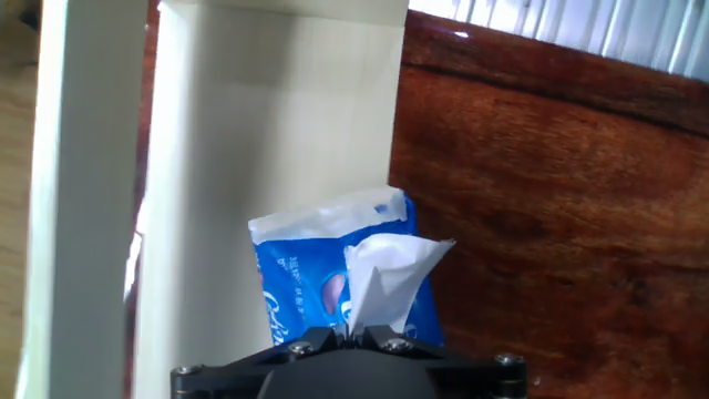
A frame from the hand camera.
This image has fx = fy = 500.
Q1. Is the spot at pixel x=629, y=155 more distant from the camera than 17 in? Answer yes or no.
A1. Yes

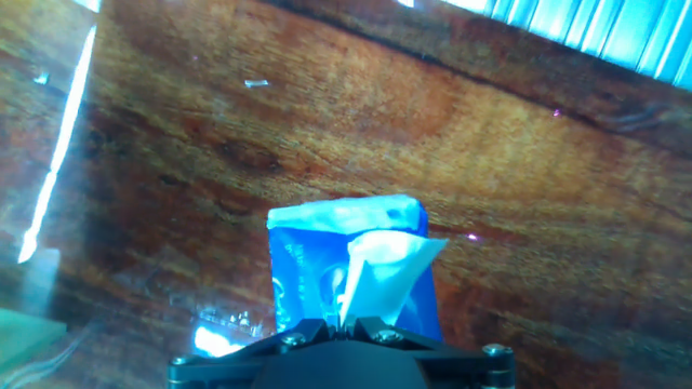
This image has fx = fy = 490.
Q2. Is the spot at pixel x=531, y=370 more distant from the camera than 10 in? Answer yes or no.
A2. Yes

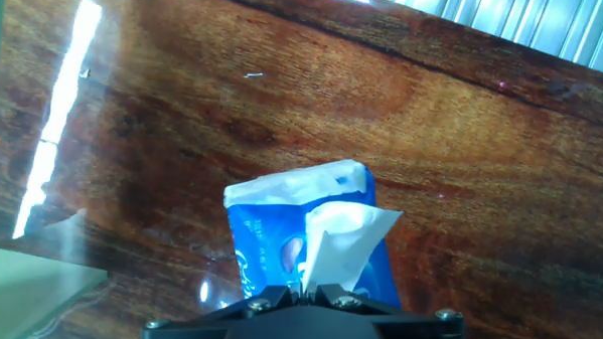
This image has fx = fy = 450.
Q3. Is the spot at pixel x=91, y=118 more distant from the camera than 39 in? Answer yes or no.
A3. No

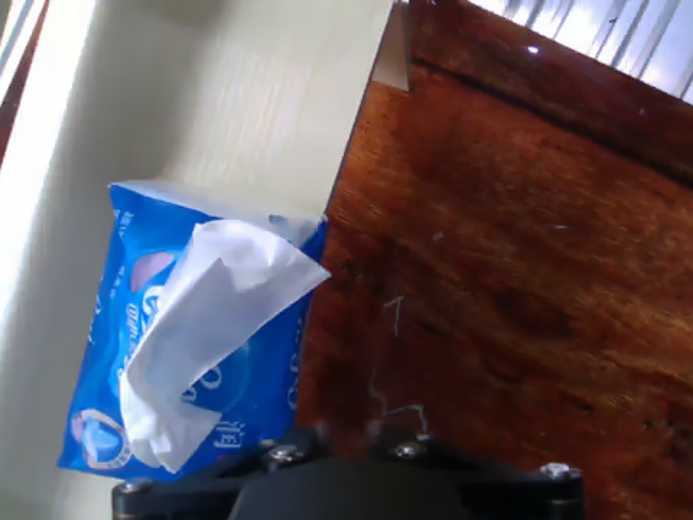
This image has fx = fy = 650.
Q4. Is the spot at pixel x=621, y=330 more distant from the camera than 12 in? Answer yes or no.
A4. Yes

